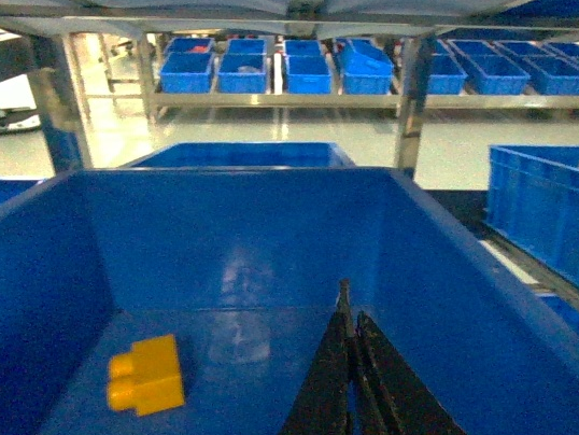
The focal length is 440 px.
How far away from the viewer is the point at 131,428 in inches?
13.82

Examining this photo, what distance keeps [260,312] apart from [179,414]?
15.9 cm

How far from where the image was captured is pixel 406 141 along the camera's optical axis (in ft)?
2.834

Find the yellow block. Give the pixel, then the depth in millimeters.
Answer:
(149, 374), 353 millimeters

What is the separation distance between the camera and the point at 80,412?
36.8 cm

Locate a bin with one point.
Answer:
(474,331)

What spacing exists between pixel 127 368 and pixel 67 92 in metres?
0.633

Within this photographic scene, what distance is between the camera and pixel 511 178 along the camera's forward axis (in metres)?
0.805

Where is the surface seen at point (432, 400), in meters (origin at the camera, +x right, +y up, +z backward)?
(0.024, -0.031, -0.070)

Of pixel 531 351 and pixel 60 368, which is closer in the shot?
pixel 531 351

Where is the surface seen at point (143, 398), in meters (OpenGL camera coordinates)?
(-0.118, -0.147, -0.350)

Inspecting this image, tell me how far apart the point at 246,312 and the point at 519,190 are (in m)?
0.570

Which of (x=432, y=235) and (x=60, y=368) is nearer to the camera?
(x=432, y=235)

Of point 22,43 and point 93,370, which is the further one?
point 22,43

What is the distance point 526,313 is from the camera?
0.659 feet

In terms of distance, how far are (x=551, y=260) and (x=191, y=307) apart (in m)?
0.557

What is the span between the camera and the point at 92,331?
450mm

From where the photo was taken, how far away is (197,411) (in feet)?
1.194

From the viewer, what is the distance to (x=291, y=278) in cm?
49.9
